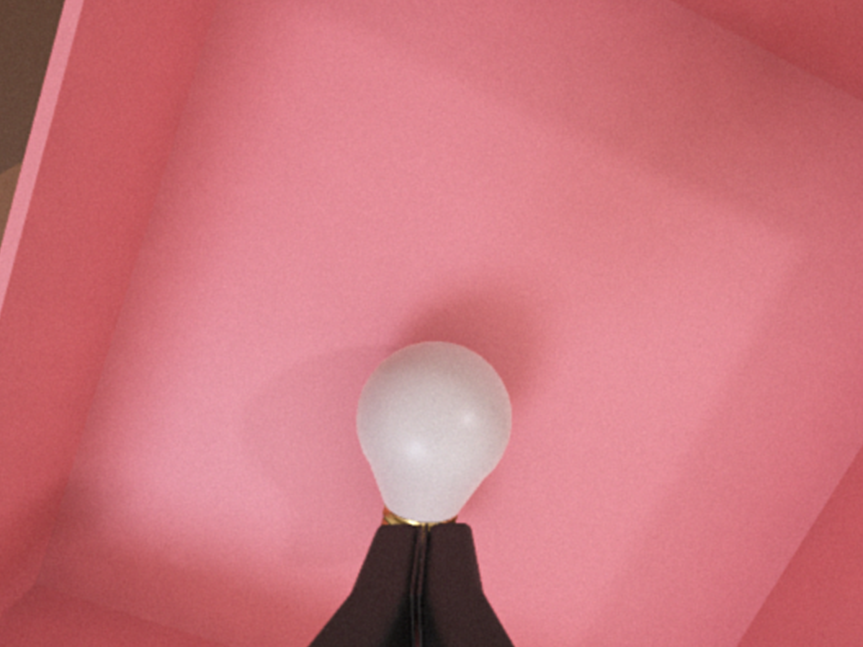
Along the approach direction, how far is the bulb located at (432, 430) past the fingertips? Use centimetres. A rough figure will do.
5 cm
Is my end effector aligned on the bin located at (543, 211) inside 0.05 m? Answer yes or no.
no
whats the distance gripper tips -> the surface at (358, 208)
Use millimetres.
126 mm
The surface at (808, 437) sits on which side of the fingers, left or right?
right
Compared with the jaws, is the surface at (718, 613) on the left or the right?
right
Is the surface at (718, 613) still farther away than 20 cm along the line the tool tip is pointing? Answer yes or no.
no
